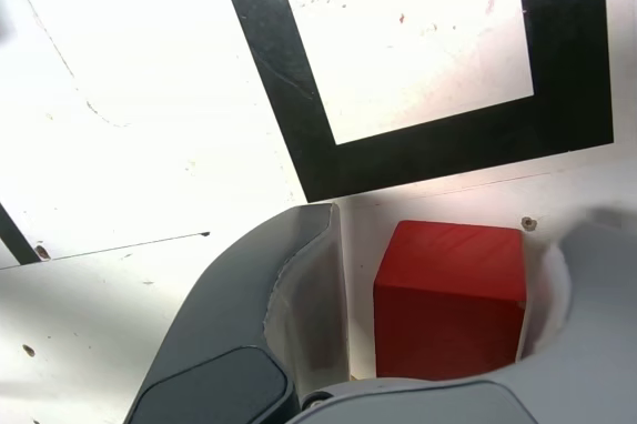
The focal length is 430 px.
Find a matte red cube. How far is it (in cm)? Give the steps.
Location: (450, 283)
Edge pixels: (374, 296), (524, 308)
Apparent size = √((524 - 374)² + (308 - 296)²) = 150 px
True size ≈ 4.0 cm
Distance from the camera = focal length · true size / apparent size = 430 · 4.0 / 150 = 11.5 cm
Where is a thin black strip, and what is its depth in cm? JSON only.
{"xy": [565, 119], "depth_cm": 12.0}
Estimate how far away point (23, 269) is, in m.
0.24
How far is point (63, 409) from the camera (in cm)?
32.1
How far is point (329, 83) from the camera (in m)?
0.14
